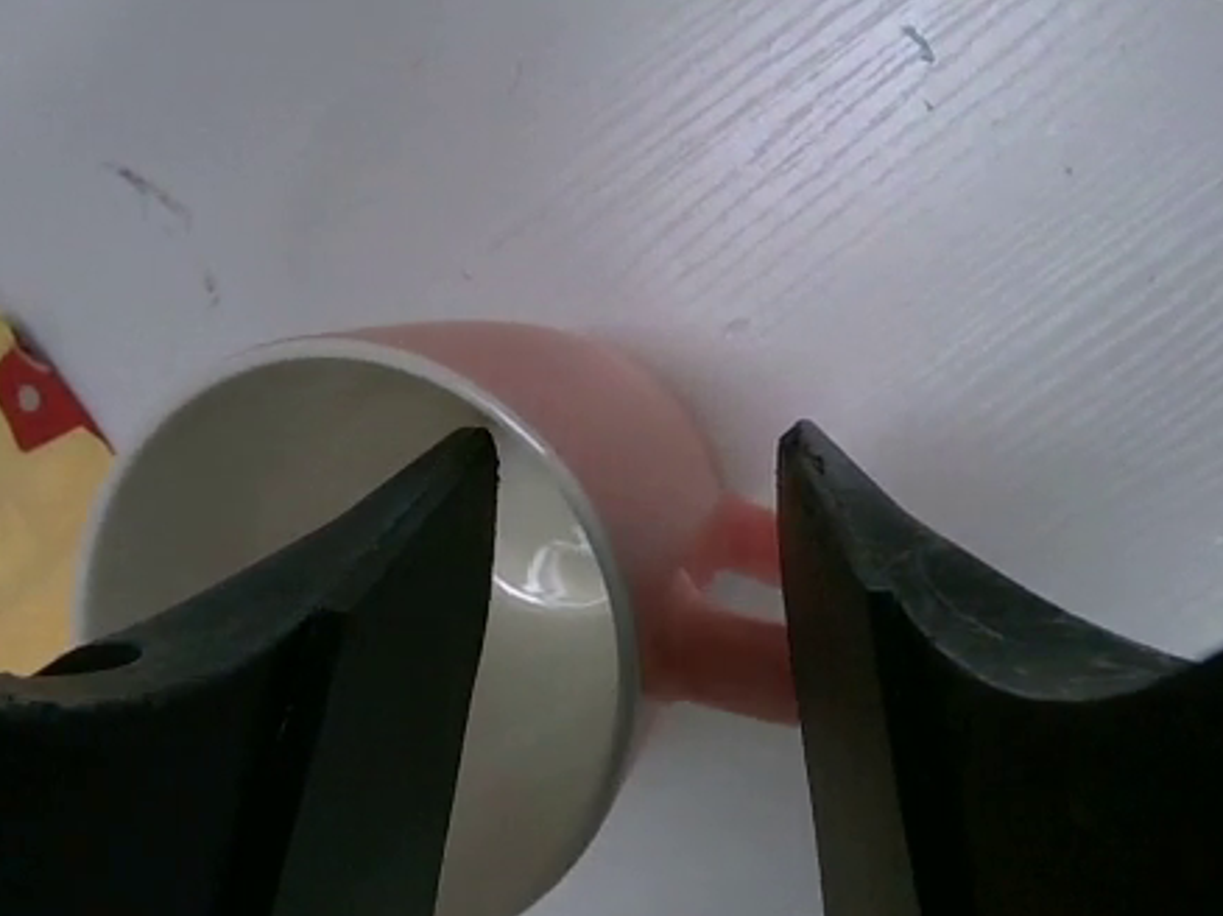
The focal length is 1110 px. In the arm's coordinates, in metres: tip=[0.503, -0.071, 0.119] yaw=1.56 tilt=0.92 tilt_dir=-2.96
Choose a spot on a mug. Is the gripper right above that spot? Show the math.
Mug: pixel (615, 529)
Going straight down, the gripper lands at: (752, 408)
Offset right in the picture ≈ -0.003 m
Offset up in the picture ≈ -0.011 m
Picture right, in the arm's axes = (cos(yaw), sin(yaw)) = (cos(1.56), sin(1.56)) = (0.011, 1.000)
Picture up, in the arm's axes = (-sin(yaw), cos(yaw)) = (-1.000, 0.011)
Move = offset right × picture right + offset up × picture up = -0.003 × (0.011, 1.000) + (-0.011) × (-1.000, 0.011) = (0.011, -0.003) m
Target = tip + move = (0.503, -0.071) + (0.011, -0.003) = (0.514, -0.074) m
Distance to move = √(0.011² + (-0.003)²) = 0.011 m
Lined up (within 0.02 m)? 0.011 < 0.02, so yes
